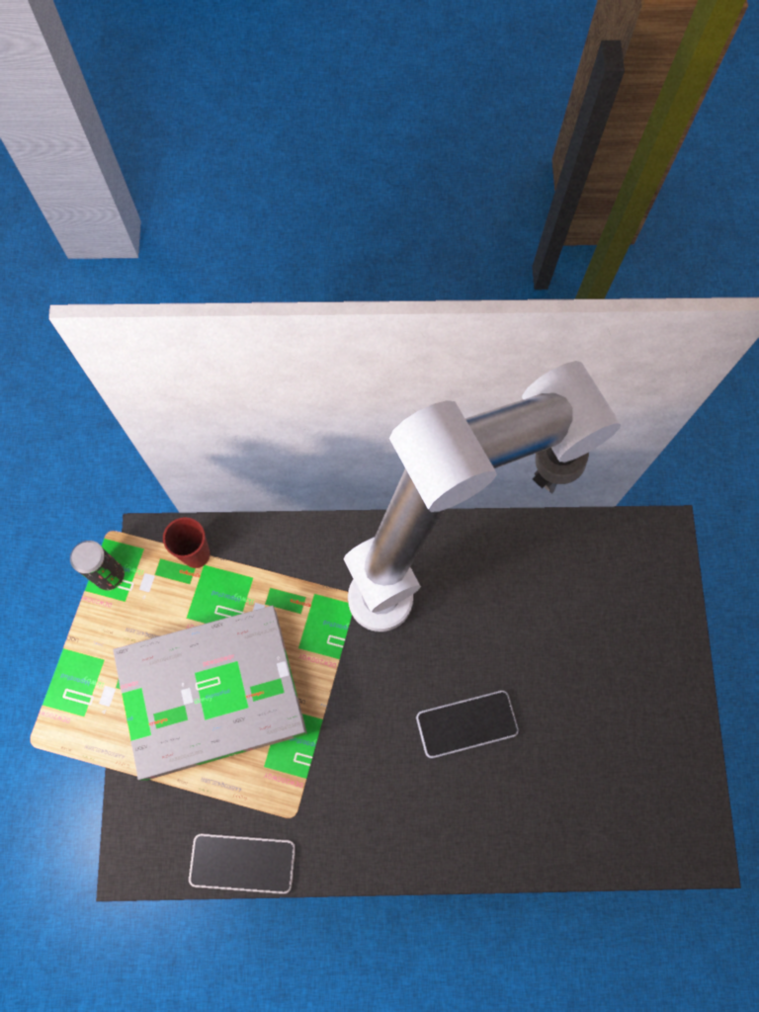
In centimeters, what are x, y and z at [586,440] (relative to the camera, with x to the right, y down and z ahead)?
(23.9, -7.6, 105.7)

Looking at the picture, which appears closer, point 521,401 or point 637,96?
point 521,401

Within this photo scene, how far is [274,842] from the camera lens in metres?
1.43

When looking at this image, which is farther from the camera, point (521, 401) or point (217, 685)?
point (217, 685)

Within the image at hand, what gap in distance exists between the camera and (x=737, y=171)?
260.9 cm

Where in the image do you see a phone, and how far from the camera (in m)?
(466, 723), 1.485 m

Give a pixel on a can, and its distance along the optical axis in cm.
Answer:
(97, 565), 142.9 cm

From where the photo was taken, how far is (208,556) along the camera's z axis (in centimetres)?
155.0

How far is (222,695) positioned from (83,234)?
148.0cm

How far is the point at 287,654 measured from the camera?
1.52 metres

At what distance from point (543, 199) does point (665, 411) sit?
1185 millimetres

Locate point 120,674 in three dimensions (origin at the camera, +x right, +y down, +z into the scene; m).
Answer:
(-0.412, 0.268, 1.454)

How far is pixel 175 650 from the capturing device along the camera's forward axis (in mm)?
1466

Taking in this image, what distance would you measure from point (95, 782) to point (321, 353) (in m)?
1.25

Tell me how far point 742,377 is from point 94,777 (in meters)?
1.90

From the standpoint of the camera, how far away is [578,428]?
3.425 ft

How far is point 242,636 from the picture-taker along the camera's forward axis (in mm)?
1474

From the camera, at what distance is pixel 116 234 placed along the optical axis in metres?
2.40

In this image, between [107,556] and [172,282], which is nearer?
[107,556]
